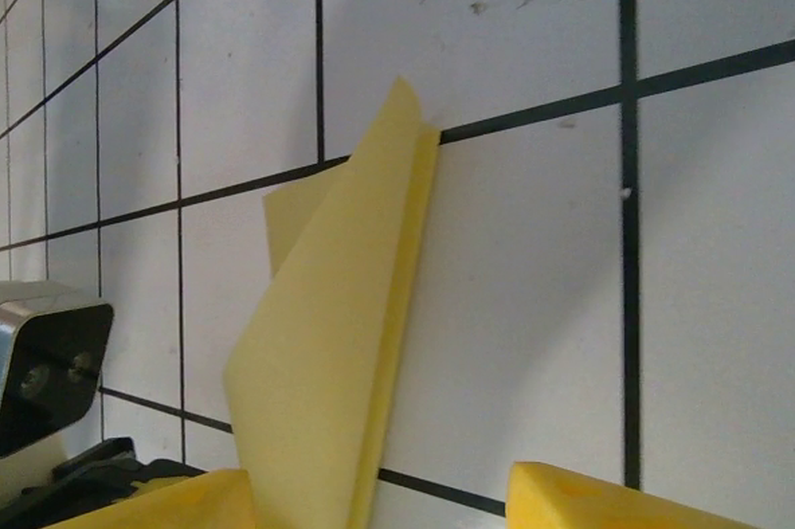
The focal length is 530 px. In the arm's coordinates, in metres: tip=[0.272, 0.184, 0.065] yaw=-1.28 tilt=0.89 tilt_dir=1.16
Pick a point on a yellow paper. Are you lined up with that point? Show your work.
Yellow paper: at (313, 365)
Spot straight below the gripper: (526, 442)
Gap right in the image ≈ -0.061 m
Gap up in the image ≈ 0.019 m
Image right, in the arm's axes = (cos(yaw), sin(yaw)) = (cos(-1.28), sin(-1.28)) = (0.287, -0.958)
Image up, in the arm's axes = (-sin(yaw), cos(yaw)) = (0.958, 0.287)
Move = gap right × image right + gap up × image up = -0.061 × (0.287, -0.958) + 0.019 × (0.958, 0.287) = (0.001, 0.064) m
Goal = tip + move = (0.272, 0.184) + (0.001, 0.064) = (0.273, 0.248) m
Distance to move = √(0.001² + 0.064²) = 0.064 m
Lined up (within 0.02 m)? 0.064 ≥ 0.02, so no
